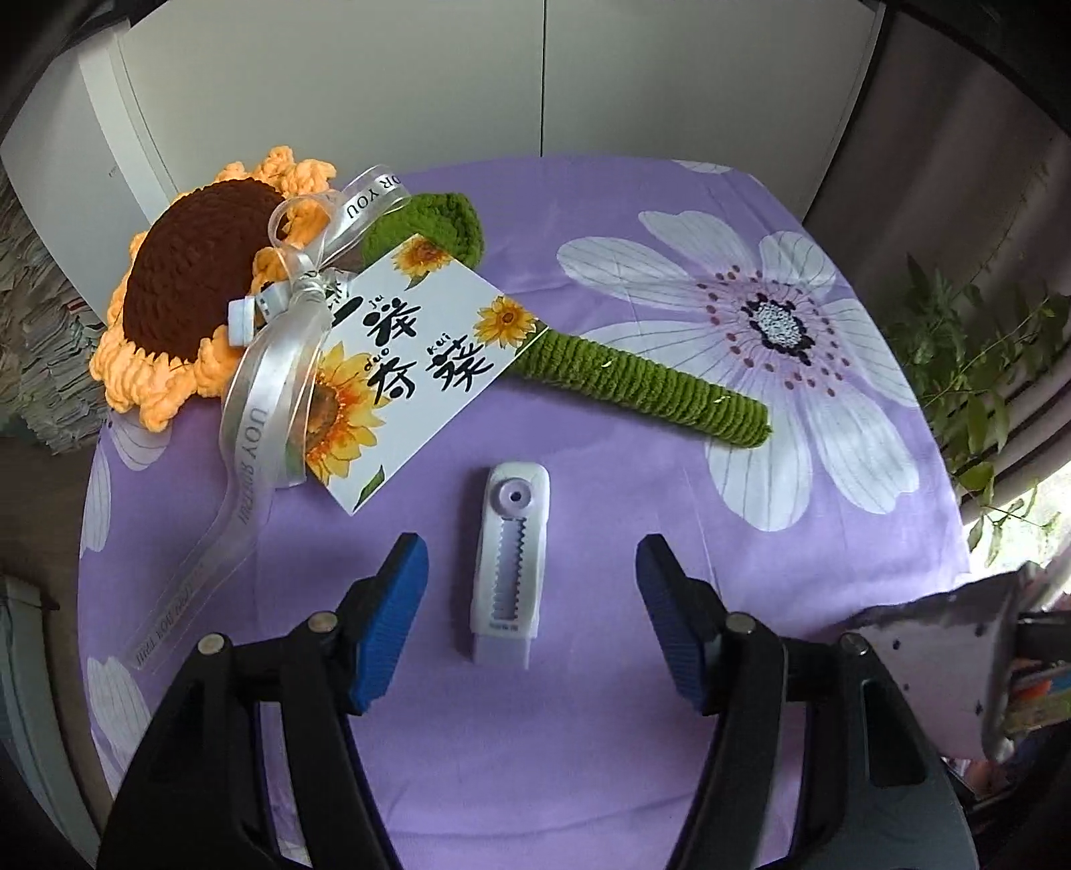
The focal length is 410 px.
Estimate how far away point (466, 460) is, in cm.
17.4
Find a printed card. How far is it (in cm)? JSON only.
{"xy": [408, 375], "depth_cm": 15.9}
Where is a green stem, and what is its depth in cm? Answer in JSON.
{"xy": [642, 388], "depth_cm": 16.9}
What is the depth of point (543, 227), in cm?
24.7
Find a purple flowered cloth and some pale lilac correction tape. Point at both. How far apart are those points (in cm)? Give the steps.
Purple flowered cloth: pixel (603, 737), depth: about 12.4 cm
Pale lilac correction tape: pixel (509, 562), depth: about 14.3 cm
Offset across the image: about 7.7 cm
Depth offset = 14.3 - 12.4 = 1.9 cm
Total distance = sqrt(offset across the image^2 + depth offset^2) = sqrt(7.7^2 + 1.9^2) = 7.9 cm
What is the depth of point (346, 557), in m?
0.153
